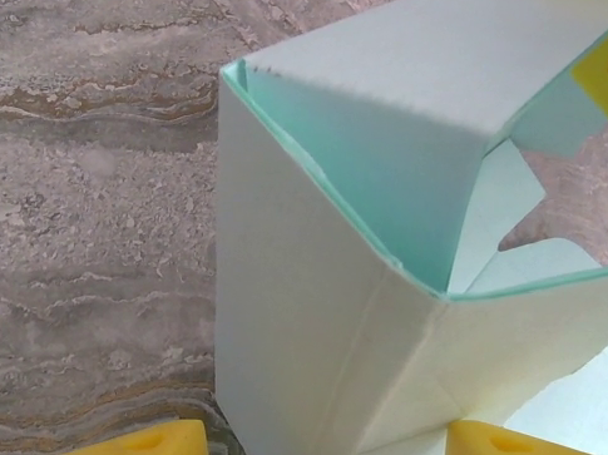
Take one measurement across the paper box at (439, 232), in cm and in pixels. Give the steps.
True size: about 8.9 cm
Edge pixels: (364, 13), (504, 418)
Size in pixels = sqrt((504 - 364)^2 + (418 - 13)^2) = 429 px
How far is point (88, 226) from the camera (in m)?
0.160
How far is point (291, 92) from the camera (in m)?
0.067
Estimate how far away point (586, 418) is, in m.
0.206
